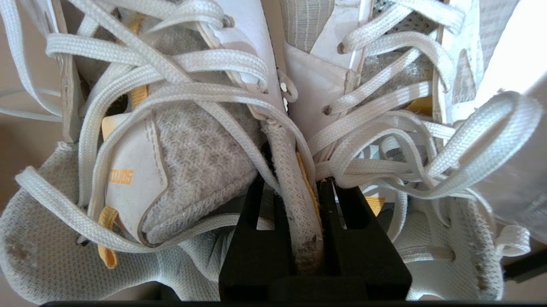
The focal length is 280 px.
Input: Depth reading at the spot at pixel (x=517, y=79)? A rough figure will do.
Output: The spot at pixel (x=517, y=79) is at a depth of 398 mm.
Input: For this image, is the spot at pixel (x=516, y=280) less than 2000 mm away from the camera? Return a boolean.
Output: True
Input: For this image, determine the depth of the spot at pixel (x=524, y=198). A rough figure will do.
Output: The spot at pixel (x=524, y=198) has a depth from the camera of 557 mm.
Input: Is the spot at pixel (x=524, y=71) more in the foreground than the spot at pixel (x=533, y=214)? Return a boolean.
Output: True
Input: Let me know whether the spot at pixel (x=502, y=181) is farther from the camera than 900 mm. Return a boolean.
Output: False
